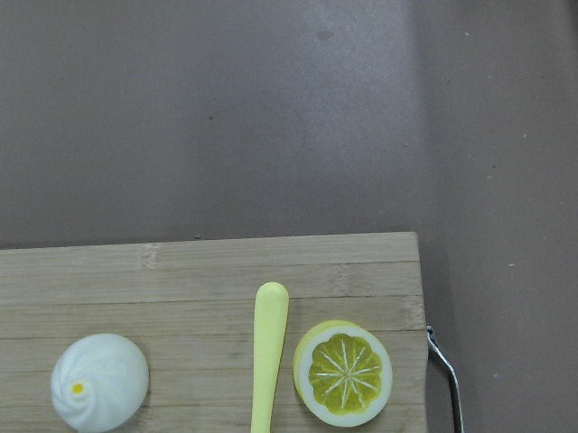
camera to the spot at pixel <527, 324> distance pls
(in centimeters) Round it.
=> 28 centimeters
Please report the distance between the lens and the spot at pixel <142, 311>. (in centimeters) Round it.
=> 29 centimeters
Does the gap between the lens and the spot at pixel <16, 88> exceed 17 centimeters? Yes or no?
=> yes
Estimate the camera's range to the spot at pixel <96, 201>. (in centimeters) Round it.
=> 33 centimeters
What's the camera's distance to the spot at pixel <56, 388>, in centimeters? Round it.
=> 25 centimeters
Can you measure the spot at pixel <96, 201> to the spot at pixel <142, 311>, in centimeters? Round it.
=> 10 centimeters
